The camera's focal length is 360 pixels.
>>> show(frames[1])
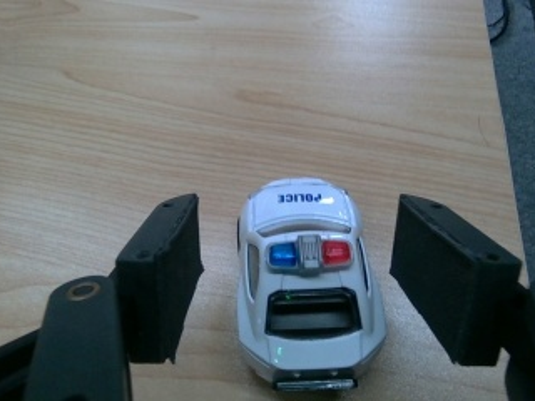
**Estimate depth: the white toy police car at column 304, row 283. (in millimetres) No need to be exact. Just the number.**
91

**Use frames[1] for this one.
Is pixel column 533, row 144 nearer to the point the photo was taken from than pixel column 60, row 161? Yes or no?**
No.

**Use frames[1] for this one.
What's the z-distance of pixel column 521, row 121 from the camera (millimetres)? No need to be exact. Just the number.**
928

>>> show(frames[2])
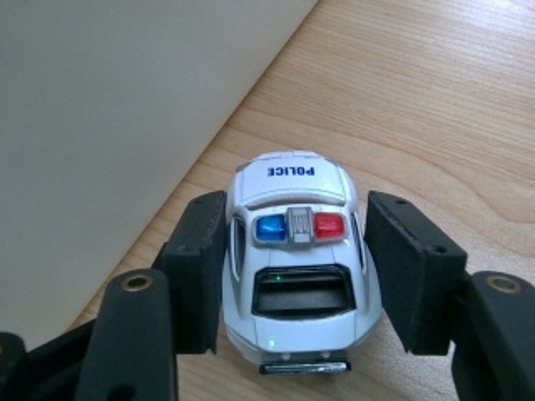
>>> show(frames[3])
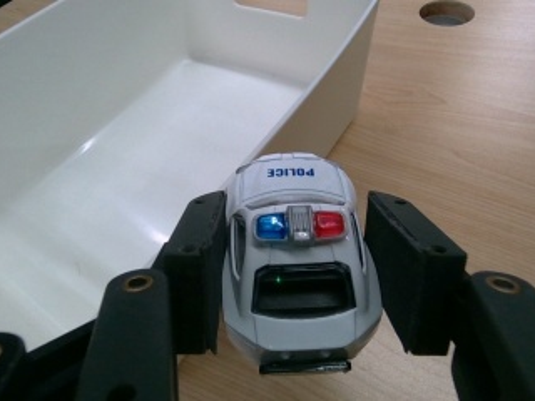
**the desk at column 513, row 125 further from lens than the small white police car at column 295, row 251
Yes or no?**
Yes.

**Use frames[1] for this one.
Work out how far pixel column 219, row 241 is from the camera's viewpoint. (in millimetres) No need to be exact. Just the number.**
135

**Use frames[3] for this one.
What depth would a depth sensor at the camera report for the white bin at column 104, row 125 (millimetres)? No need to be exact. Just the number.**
302

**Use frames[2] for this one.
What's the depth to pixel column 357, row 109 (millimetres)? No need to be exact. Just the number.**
144

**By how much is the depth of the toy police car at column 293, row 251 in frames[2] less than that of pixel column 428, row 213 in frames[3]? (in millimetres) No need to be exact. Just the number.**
143

